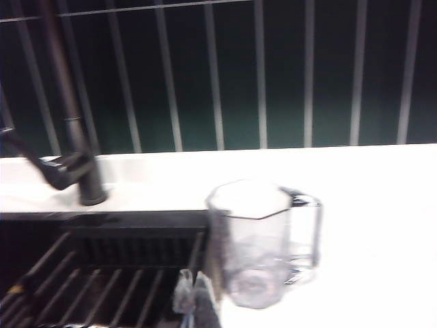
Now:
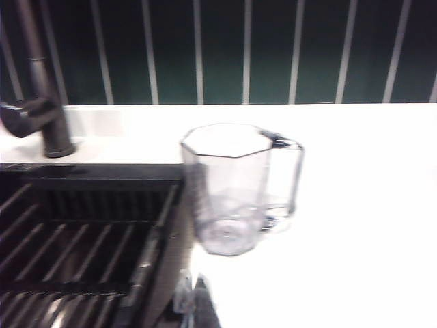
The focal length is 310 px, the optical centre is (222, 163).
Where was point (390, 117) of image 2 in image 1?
[405, 156]
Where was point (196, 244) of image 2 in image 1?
[224, 295]
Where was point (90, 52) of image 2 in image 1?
[120, 108]
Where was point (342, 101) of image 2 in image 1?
[357, 143]
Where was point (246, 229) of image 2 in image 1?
[272, 281]
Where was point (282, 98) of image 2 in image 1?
[298, 142]
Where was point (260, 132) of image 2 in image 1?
[279, 188]
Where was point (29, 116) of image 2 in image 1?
[67, 171]
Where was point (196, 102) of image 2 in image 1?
[218, 148]
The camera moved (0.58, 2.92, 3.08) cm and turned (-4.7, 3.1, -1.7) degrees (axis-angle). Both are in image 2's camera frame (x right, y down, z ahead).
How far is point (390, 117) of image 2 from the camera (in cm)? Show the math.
Match in image 1: (405, 156)
Lens distortion: small
Without the rotation = (405, 156) rotated by (4.7, -3.1, 1.7) degrees = (384, 136)
Shift in y = 136 - 117 = 19 px
Pixels from centre = 136 - 163 = -27 px
Depth = (focal length × move down - pixels from centre × move ahead) / shift = (310 × 2.92 - (-27) × 3.08) / 19 = (905.2 - (-83.16)) / 19 = 988.36 / 19 = 52.0 cm
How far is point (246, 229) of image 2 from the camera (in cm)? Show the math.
Match in image 1: (272, 281)
Lens distortion: small
Without the rotation = (272, 281) rotated by (4.7, -3.1, 1.7) degrees = (251, 253)
Shift in y = 253 - 229 = 24 px
Pixels from centre = 253 - 163 = 90 px
Depth = (focal length × move down - pixels from centre × move ahead) / shift = (310 × 2.92 - 90 × 3.08) / 24 = (905.2 - 277.2) / 24 = 628 / 24 = 26.2 cm
